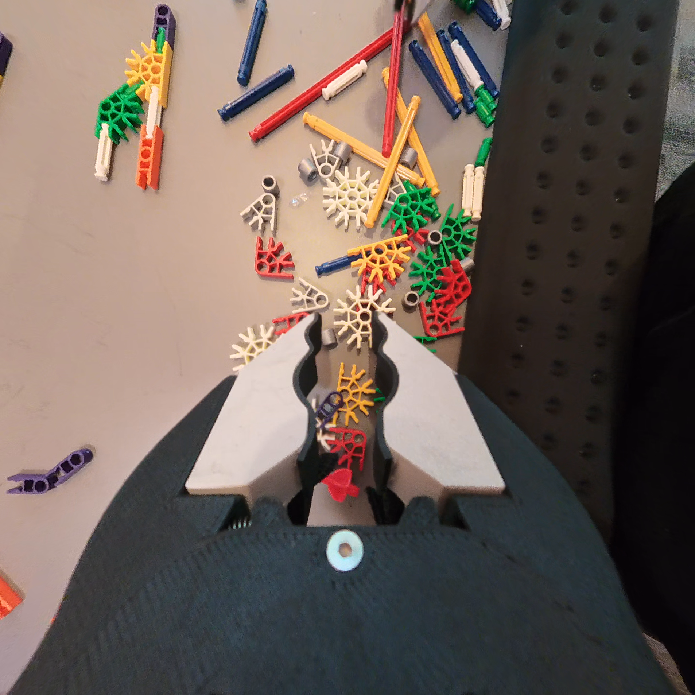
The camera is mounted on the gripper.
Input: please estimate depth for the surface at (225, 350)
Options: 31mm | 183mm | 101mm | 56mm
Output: 183mm
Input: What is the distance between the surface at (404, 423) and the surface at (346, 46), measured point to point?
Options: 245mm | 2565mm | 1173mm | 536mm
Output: 245mm
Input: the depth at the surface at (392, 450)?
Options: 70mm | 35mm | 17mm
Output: 70mm
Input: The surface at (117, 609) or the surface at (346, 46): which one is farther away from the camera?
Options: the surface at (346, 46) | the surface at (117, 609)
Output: the surface at (346, 46)
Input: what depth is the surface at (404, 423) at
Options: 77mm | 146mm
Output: 77mm
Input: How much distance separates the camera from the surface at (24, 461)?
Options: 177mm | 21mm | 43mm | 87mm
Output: 177mm
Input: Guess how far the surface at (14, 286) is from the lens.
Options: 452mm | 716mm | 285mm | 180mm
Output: 180mm
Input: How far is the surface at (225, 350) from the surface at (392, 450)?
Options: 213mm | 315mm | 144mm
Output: 144mm
